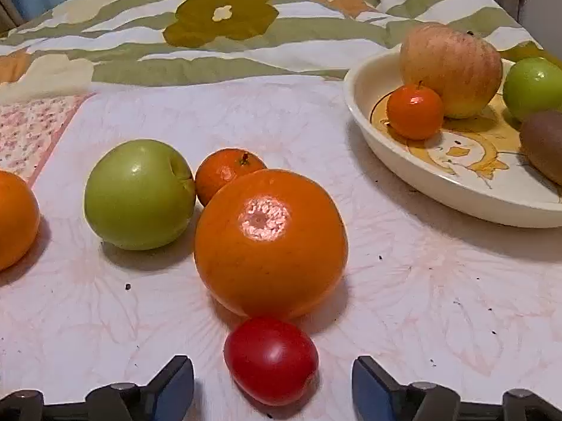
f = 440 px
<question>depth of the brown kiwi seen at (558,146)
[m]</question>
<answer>Roughly 0.22 m</answer>
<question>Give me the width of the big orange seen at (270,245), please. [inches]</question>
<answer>Roughly 2 in</answer>
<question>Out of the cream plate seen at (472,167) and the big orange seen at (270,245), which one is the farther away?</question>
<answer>The cream plate</answer>
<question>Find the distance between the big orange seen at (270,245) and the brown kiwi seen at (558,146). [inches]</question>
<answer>Roughly 7 in</answer>
